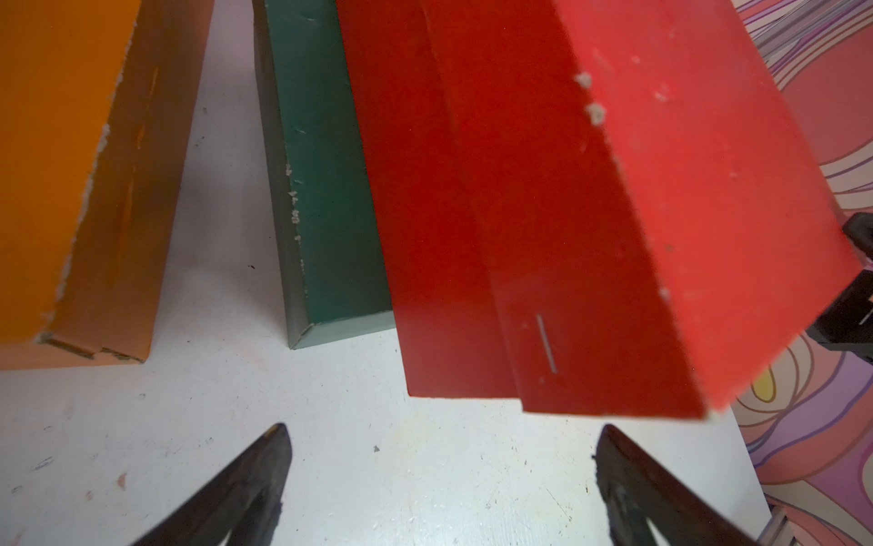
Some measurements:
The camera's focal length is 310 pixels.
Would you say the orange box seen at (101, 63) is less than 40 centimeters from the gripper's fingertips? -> Yes
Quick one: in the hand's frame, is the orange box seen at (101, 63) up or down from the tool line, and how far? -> Up 10.1 centimeters
